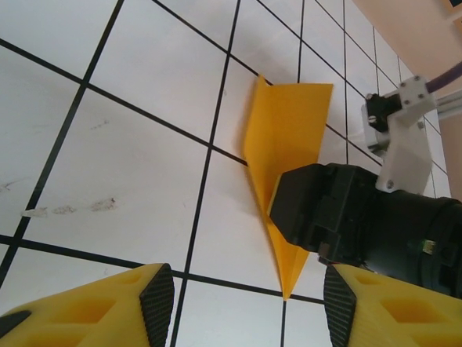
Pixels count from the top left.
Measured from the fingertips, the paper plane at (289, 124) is 23 centimeters away.
